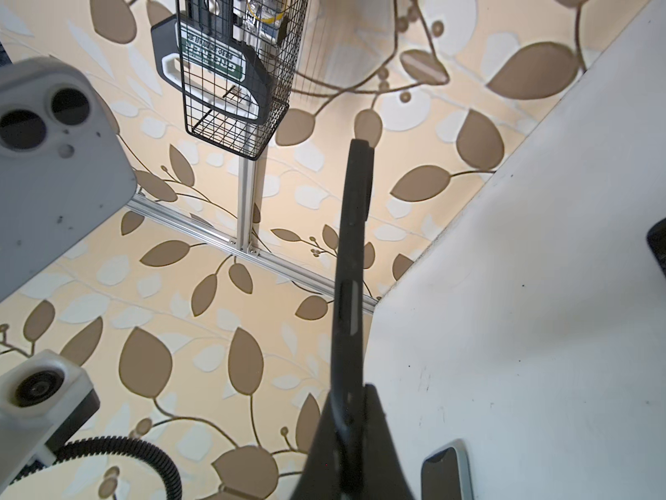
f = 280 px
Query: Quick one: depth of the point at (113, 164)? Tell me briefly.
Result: The distance from the camera to the point at (113, 164) is 14.8 cm.
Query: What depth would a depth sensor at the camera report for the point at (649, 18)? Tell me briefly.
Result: Seen from the camera, the point at (649, 18) lies at a depth of 24.7 cm.
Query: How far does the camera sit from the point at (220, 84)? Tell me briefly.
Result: The distance from the camera to the point at (220, 84) is 32.9 cm.
